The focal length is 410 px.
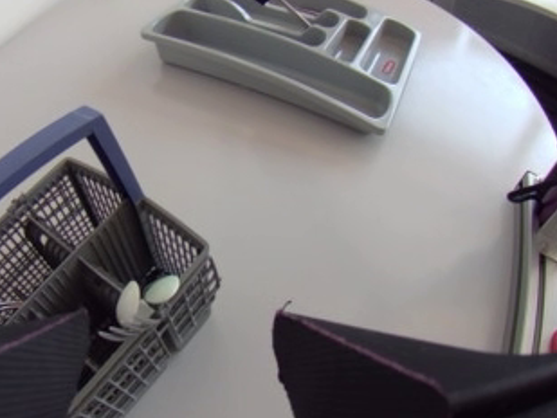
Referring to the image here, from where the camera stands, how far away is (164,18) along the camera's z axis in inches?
21.29

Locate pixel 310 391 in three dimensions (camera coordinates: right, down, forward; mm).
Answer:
(9, 40, 85)

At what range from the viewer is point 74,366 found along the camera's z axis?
82 millimetres

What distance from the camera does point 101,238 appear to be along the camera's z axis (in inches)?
10.62

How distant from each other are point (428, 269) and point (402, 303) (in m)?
0.05

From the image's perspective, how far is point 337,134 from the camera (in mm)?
500

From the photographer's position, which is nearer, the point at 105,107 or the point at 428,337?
the point at 428,337

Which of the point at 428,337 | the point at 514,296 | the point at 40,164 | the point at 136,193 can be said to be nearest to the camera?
the point at 40,164

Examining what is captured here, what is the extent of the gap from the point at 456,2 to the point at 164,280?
2217mm

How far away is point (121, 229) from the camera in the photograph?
0.940ft

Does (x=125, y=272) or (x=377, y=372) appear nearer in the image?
(x=377, y=372)

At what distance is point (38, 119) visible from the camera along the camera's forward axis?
19.10 inches

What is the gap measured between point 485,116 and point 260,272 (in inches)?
16.93

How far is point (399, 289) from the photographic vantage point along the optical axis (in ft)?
1.27

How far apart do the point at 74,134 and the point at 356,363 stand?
0.19 metres

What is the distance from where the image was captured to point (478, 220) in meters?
0.45

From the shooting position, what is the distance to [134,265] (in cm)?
32.7

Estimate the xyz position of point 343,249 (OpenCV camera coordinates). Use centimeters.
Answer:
(6.6, 4.0, 40.7)

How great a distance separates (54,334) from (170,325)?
20.2 centimetres

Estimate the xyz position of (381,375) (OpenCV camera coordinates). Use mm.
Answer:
(18, 27, 62)

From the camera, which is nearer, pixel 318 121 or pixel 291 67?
pixel 318 121

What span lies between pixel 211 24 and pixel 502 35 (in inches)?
77.58

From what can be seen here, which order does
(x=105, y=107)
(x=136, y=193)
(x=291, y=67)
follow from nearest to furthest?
(x=136, y=193)
(x=105, y=107)
(x=291, y=67)
